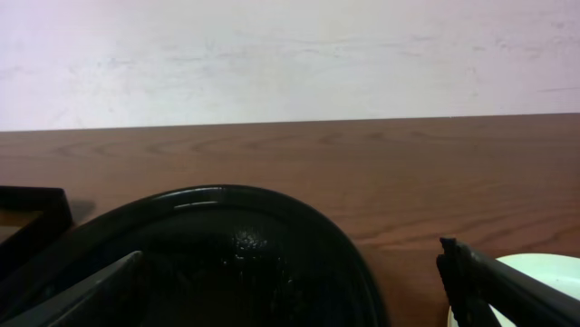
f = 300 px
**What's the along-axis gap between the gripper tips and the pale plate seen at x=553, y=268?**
12.2cm more.

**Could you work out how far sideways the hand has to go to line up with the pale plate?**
Looks like 22.9cm to the right.

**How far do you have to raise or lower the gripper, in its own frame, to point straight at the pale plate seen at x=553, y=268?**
It's 11.7cm down in the gripper's frame.

